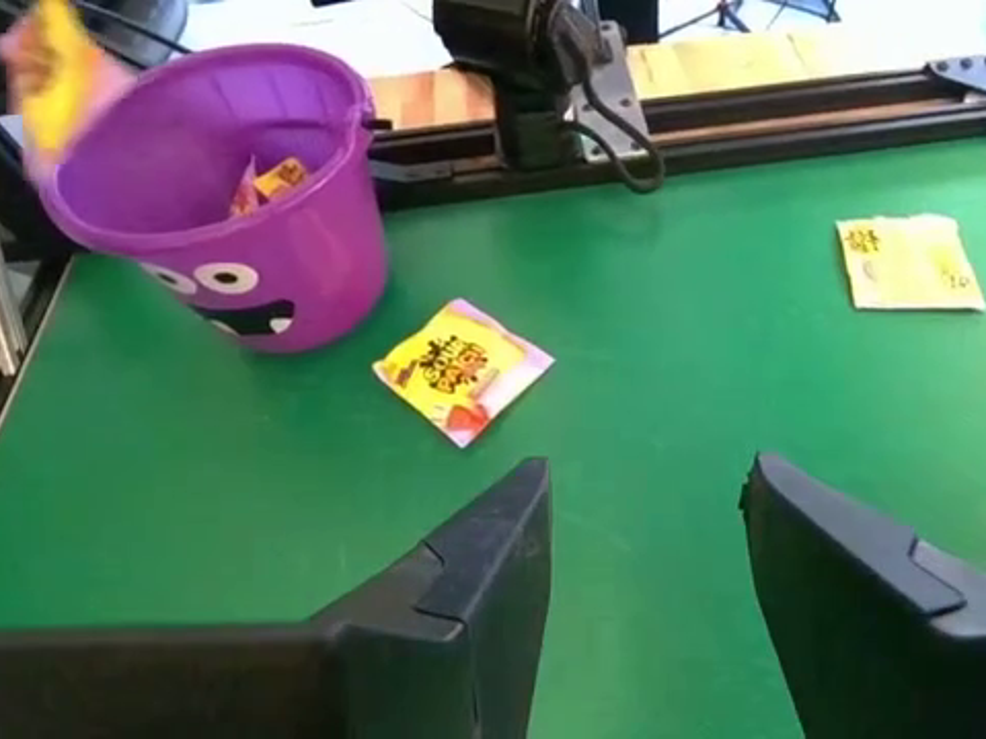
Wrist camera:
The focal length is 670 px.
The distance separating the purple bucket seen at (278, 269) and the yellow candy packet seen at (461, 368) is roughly 0.116 metres.
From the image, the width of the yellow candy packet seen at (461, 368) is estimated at 0.074 metres.
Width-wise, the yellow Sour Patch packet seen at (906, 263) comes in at 0.081 metres.
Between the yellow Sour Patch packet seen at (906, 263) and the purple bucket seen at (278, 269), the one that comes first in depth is the purple bucket.
